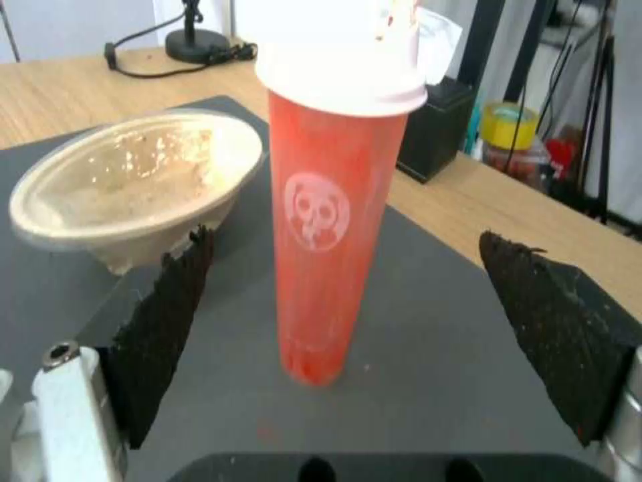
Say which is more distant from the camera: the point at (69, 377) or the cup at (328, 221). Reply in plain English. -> The cup at (328, 221).
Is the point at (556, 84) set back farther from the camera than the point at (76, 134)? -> Yes.
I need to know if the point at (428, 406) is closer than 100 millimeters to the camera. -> No.
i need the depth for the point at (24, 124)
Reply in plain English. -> Estimated at 482 millimeters.
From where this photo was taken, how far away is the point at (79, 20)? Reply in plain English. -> The point at (79, 20) sits about 947 millimeters away.
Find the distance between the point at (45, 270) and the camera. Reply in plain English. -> That's 320 millimeters.
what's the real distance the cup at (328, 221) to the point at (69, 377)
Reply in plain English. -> It comes to 126 millimeters.
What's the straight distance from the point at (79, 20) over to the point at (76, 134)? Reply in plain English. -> 686 millimeters
